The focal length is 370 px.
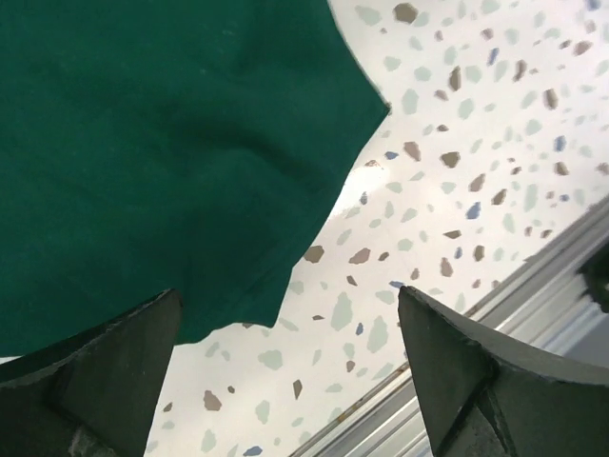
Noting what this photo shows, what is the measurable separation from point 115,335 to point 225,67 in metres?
0.165

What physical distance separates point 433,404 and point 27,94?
0.745 ft

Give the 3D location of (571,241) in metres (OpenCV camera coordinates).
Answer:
(0.284, 0.011, 0.399)

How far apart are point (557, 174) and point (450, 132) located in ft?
0.461

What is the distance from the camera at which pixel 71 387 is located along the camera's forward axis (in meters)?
0.078

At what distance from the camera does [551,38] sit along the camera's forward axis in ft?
1.152

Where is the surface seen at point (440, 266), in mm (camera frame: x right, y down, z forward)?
(122, 33, 350)

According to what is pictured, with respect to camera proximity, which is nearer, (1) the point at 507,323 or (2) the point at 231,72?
(2) the point at 231,72

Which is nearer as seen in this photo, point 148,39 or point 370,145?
point 148,39

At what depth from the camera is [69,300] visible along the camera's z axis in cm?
20.5

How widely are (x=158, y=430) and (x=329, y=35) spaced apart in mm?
329

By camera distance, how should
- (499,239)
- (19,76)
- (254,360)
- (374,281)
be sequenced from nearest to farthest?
(19,76)
(254,360)
(374,281)
(499,239)

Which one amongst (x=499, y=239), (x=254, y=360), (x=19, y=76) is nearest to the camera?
(x=19, y=76)

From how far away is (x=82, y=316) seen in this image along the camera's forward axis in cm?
20.8

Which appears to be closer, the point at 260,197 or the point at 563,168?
the point at 260,197

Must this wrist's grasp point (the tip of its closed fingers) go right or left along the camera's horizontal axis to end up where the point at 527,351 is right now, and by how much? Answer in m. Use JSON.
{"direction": "right", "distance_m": 0.058}

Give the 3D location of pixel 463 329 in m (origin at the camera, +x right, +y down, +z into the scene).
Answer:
(0.041, 0.026, 0.098)

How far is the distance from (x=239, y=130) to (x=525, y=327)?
14.36 inches

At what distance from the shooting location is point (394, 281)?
0.336 m

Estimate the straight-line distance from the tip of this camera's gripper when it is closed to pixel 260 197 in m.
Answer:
0.100

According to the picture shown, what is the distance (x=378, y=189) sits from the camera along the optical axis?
318mm

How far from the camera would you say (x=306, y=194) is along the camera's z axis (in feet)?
0.846

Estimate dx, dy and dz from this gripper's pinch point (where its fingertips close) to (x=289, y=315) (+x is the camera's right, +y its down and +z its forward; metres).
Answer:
(-0.009, 0.046, 0.161)

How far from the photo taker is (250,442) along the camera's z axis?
31.6 cm

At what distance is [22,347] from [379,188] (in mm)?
266

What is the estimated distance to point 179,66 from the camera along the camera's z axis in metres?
0.198

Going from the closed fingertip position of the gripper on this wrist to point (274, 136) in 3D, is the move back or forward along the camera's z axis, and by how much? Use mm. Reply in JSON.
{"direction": "forward", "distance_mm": 82}
